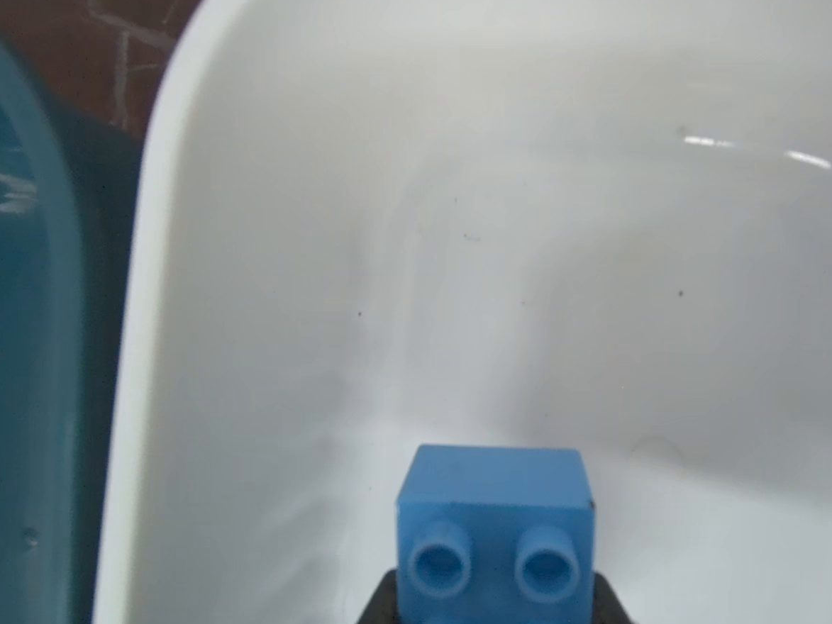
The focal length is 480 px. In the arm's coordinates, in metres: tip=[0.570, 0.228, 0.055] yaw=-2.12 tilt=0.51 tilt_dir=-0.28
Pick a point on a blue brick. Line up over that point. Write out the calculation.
Blue brick: at (491, 554)
Where the gripper would land: (480, 593)
Offset right in the image ≈ 0.004 m
Offset up in the image ≈ 0.016 m
Image right, in the arm's axes = (cos(yaw), sin(yaw)) = (cos(-2.12), sin(-2.12)) = (-0.522, -0.853)
Image up, in the arm's axes = (-sin(yaw), cos(yaw)) = (0.853, -0.522)
Move = offset right × image right + offset up × image up = 0.004 × (-0.522, -0.853) + 0.016 × (0.853, -0.522) = (0.012, -0.012) m
New position = tip + move = (0.570, 0.228) + (0.012, -0.012) = (0.582, 0.216) m
Distance to move = √(0.012² + (-0.012)²) = 0.017 m
Lined up before the move (within 0.02 m)? 0.017 < 0.02, so yes
